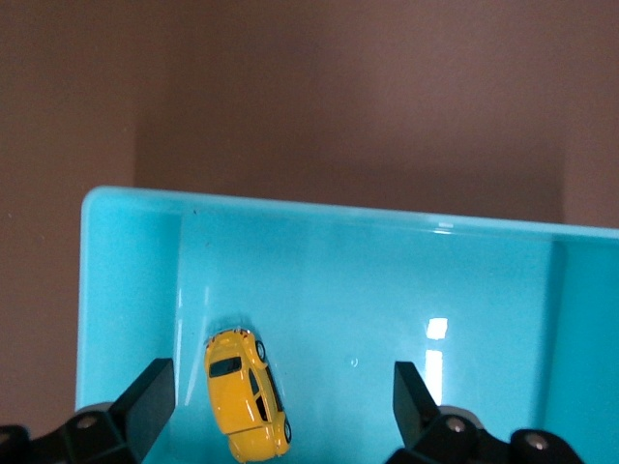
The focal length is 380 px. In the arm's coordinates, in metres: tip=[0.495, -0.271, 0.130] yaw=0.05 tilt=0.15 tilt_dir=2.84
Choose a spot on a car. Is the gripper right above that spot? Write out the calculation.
Car: at (247, 394)
Where the gripper would land: (321, 297)
Gap right in the image ≈ -0.053 m
Gap up in the image ≈ -0.067 m
Image right, in the arm's axes = (cos(yaw), sin(yaw)) = (cos(0.05), sin(0.05)) = (0.999, 0.050)
Image up, in the arm's axes = (-sin(yaw), cos(yaw)) = (-0.050, 0.999)
Move = gap right × image right + gap up × image up = -0.053 × (0.999, 0.050) + (-0.067) × (-0.050, 0.999) = (-0.050, -0.070) m
Goal = tip + move = (0.495, -0.271) + (-0.050, -0.070) = (0.445, -0.341) m
Length of the move = √((-0.050)² + (-0.070)²) = 0.086 m
Lined up (within 0.02 m)? 0.086 ≥ 0.02, so no
